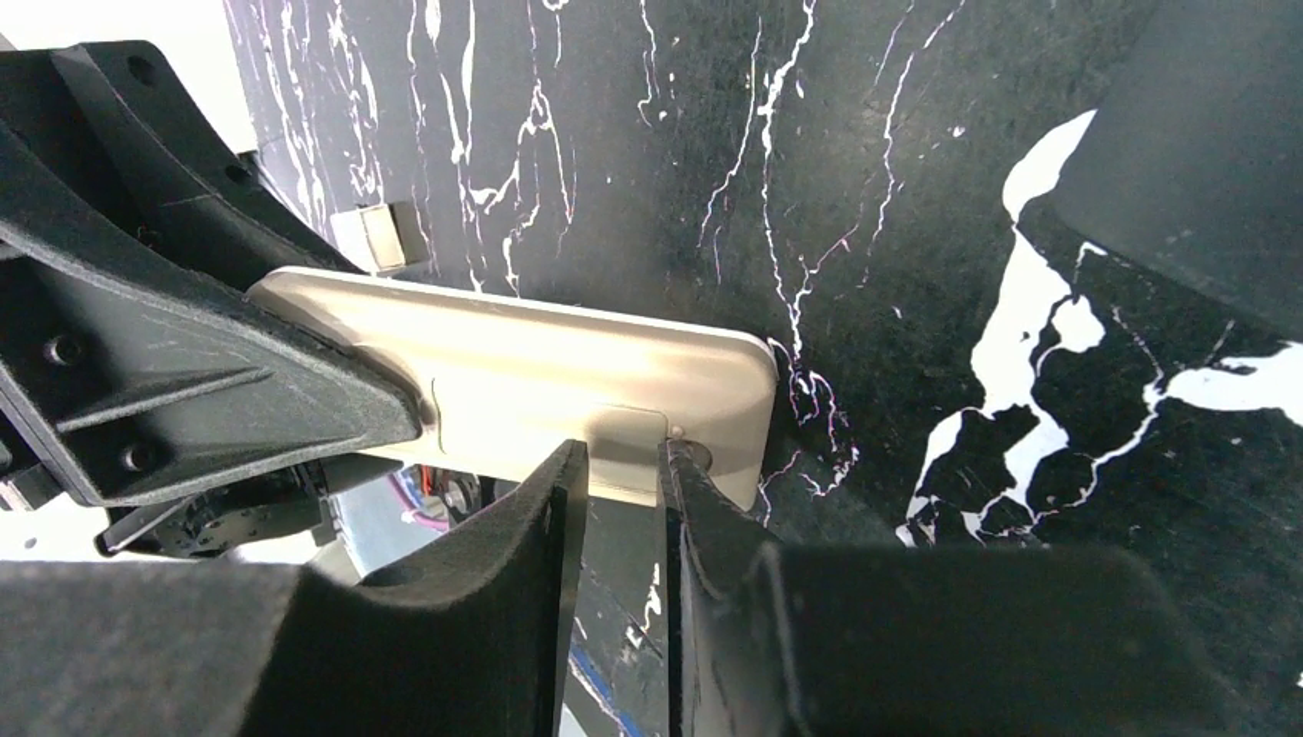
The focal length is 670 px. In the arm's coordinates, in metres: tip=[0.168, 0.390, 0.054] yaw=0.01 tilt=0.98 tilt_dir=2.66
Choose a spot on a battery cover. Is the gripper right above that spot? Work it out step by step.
Battery cover: at (538, 418)
Going straight down, the gripper lands at: (628, 449)
Offset right in the picture ≈ -0.017 m
Offset up in the picture ≈ 0.005 m
Picture right, in the arm's axes = (cos(yaw), sin(yaw)) = (cos(0.01), sin(0.01)) = (1.000, 0.010)
Picture up, in the arm's axes = (-sin(yaw), cos(yaw)) = (-0.010, 1.000)
Move = offset right × picture right + offset up × picture up = -0.017 × (1.000, 0.010) + 0.005 × (-0.010, 1.000) = (-0.017, 0.005) m
Target = tip + move = (0.168, 0.390) + (-0.017, 0.005) = (0.151, 0.395) m
Distance to move = √((-0.017)² + 0.005²) = 0.018 m
Lined up (within 0.02 m)? 0.018 < 0.02, so yes
